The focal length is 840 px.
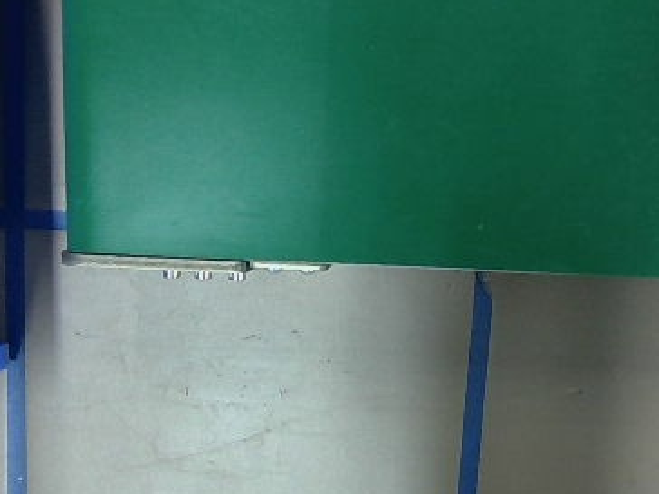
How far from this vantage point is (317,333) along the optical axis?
0.434 metres

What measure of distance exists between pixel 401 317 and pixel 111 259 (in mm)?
146

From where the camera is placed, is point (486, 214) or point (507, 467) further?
point (507, 467)

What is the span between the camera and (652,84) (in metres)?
0.344

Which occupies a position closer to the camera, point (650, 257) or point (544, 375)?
point (650, 257)

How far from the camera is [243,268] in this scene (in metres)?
0.363

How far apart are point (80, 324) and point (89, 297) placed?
0.015 meters

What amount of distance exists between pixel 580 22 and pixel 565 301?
143mm

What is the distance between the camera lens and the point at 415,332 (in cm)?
42.9

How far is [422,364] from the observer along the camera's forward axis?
43.0 centimetres

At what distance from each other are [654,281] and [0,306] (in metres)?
0.335

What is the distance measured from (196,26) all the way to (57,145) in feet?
0.393

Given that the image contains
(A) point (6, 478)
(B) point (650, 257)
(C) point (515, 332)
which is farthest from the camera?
(A) point (6, 478)

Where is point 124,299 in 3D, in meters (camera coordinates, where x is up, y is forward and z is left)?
(-0.027, 0.442, 0.105)

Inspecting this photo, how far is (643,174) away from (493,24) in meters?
0.088

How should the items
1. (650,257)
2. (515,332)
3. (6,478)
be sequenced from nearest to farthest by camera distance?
1. (650,257)
2. (515,332)
3. (6,478)

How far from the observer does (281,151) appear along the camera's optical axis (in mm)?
359

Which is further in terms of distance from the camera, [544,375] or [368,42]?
[544,375]

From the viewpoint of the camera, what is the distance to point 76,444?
45.0cm

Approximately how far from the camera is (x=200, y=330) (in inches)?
17.30

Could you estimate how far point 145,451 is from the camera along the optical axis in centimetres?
44.7

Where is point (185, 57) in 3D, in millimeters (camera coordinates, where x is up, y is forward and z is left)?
(78, 360, 58)

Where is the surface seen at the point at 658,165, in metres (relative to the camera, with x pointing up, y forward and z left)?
(0.035, 0.346, -0.138)
